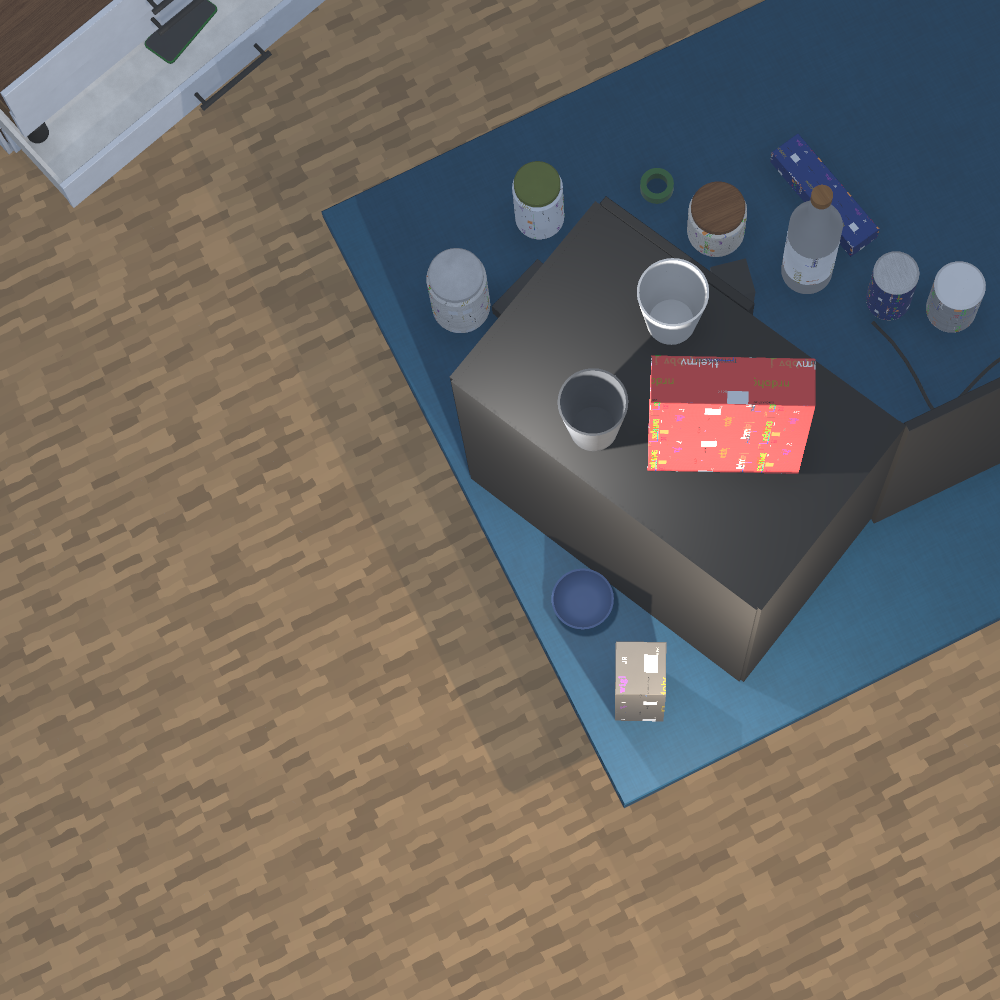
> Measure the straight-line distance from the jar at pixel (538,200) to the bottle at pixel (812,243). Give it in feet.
About 1.3 ft.
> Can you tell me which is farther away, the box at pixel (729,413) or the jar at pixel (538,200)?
The jar.
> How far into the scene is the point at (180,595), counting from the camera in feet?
About 15.1 ft.
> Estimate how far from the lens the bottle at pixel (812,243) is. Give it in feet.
About 12.0 ft.
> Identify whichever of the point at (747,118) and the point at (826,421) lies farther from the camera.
The point at (747,118).
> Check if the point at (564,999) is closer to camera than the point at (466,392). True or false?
False.
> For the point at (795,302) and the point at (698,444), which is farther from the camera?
The point at (795,302).
